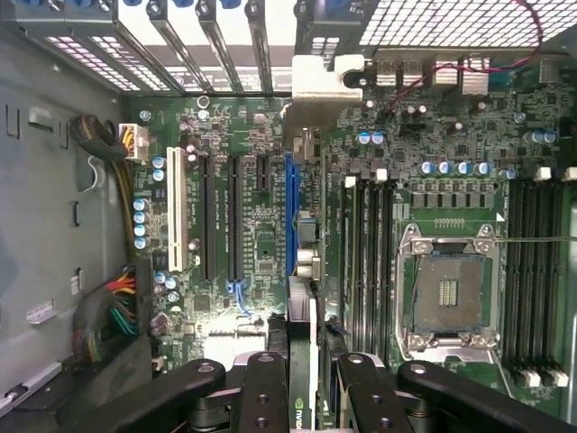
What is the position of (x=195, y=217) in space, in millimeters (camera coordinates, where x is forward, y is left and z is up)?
(257, 67, 2)

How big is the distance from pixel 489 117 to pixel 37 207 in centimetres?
28.9

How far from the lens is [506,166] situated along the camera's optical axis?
0.845 ft

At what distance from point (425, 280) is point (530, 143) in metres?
0.13

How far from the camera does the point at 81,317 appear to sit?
0.20m

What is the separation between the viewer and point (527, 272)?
0.853 ft

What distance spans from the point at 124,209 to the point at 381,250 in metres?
0.19

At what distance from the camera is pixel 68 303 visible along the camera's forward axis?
193mm

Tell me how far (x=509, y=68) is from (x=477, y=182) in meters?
0.08

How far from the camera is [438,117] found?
0.26m

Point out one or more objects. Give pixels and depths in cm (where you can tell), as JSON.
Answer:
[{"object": "bare CPU socket", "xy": [446, 289], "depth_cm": 26.2}, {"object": "gpu", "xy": [299, 410]}]

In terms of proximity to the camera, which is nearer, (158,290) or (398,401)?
(398,401)

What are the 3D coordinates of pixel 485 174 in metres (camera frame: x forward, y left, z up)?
(0.257, -0.144, 0.034)

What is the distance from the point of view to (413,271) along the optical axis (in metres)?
0.26

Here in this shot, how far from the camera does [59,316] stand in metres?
0.18

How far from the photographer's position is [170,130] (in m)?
0.25

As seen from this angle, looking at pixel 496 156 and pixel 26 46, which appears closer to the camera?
pixel 26 46

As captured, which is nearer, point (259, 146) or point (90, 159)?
point (90, 159)
